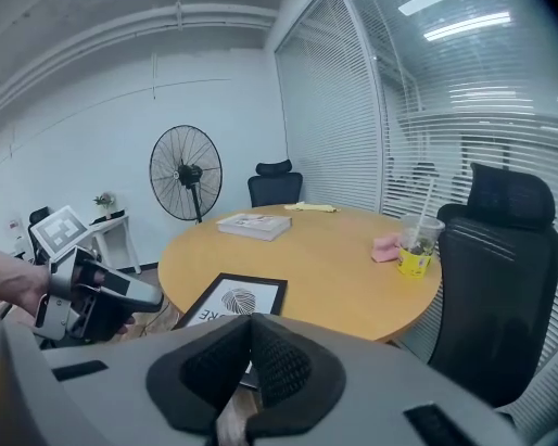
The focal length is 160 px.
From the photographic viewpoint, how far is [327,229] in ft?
2.071

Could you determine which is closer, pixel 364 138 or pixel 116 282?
pixel 116 282

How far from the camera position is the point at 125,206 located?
1398mm

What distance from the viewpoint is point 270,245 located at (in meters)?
0.511

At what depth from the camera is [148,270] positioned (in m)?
1.614

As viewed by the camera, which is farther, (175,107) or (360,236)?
(175,107)

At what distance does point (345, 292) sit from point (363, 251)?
0.643 ft

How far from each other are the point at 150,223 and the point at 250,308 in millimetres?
1948

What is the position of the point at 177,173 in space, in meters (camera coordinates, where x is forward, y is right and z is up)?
(1.189, -0.837, 0.434)

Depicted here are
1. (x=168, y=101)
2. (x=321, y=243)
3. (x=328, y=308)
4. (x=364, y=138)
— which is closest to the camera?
(x=328, y=308)

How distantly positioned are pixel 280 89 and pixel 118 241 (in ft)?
8.570

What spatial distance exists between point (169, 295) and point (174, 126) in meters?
1.896

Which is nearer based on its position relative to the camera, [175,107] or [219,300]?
[219,300]

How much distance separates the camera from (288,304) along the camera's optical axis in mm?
272

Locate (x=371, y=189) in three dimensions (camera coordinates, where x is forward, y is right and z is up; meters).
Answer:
(0.920, 0.548, 0.199)

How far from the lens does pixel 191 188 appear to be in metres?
1.272

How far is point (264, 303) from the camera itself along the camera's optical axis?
0.864 feet

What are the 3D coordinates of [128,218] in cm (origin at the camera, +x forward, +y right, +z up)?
(143.7, -173.2, 7.5)

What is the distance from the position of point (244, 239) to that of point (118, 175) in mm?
1911

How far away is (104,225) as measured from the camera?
1052 mm

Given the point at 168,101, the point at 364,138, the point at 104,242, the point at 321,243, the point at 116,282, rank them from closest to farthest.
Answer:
the point at 116,282 < the point at 321,243 < the point at 364,138 < the point at 104,242 < the point at 168,101

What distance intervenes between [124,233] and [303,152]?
2.200 metres

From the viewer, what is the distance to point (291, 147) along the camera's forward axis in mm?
1670
